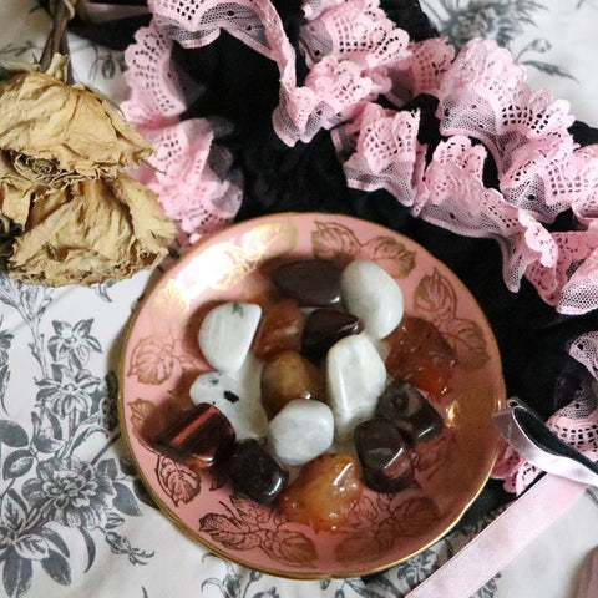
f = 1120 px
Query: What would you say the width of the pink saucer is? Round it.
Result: 5 inches
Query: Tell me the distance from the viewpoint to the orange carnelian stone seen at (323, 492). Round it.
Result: 15 inches
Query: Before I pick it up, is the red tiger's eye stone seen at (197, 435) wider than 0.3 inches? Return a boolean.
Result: true
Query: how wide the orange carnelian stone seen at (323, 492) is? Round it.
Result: 1 inch
